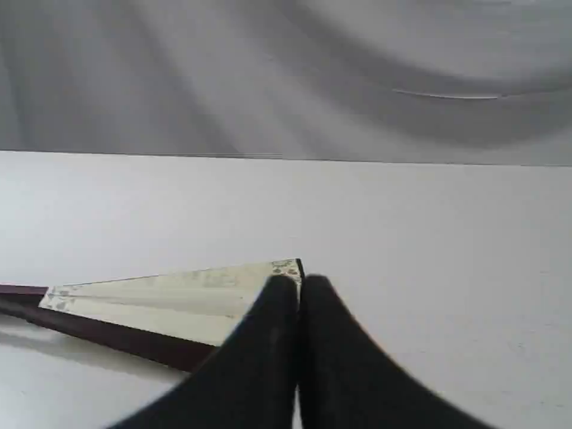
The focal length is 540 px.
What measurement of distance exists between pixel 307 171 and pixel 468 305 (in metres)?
0.272

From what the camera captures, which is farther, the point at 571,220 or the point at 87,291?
the point at 571,220

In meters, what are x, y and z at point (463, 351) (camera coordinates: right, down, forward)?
(0.129, 0.099, 0.400)

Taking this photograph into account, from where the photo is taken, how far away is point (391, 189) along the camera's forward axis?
621 mm

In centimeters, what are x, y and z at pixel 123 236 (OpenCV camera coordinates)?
(-15.4, 2.0, 52.0)

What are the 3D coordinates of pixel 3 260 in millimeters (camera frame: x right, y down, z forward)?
(-246, 40, 485)

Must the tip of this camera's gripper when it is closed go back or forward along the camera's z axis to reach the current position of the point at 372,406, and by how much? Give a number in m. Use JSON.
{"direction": "back", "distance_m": 0.055}

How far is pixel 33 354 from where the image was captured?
15.40 inches

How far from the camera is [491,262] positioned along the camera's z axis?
0.500 m

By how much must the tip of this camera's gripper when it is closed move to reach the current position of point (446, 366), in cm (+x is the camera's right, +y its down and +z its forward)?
(11.0, 8.3, 26.6)

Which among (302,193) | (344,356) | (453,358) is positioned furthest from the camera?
(302,193)

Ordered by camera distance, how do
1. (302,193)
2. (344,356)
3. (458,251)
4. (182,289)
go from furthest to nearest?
(302,193)
(458,251)
(182,289)
(344,356)

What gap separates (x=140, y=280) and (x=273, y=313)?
14.91 inches

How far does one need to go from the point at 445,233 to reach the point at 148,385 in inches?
12.45

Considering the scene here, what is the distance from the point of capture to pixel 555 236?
541 millimetres

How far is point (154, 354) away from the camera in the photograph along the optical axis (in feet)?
1.243

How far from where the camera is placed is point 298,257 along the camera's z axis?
0.494 metres

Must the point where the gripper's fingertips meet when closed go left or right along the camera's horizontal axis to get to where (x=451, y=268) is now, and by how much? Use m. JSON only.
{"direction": "right", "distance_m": 0.146}

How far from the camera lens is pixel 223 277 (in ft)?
1.502

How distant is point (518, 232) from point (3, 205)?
1.720ft

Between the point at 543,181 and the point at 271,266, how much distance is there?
37.1cm

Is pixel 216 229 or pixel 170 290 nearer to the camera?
pixel 170 290

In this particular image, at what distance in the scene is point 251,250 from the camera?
0.500m

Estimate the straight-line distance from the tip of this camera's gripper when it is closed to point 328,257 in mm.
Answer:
376

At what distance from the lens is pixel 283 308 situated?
0.099 meters

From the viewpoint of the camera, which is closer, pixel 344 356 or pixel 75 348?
pixel 344 356

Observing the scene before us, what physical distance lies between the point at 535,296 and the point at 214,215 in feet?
1.004
